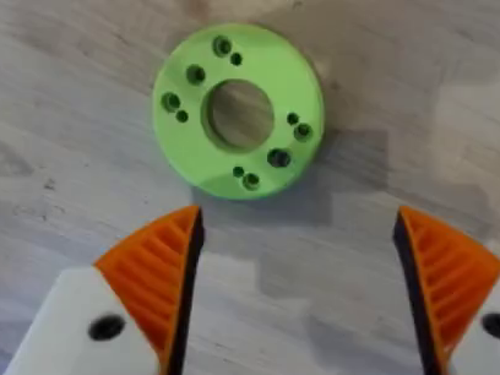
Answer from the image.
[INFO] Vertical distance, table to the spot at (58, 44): 0 millimeters
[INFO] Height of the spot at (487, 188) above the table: 0 millimeters
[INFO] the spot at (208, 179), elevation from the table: 19 millimeters
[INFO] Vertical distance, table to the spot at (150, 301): 139 millimeters
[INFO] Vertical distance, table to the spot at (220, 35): 19 millimeters
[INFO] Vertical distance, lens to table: 251 millimeters
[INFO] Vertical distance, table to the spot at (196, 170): 19 millimeters
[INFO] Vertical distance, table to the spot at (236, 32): 19 millimeters
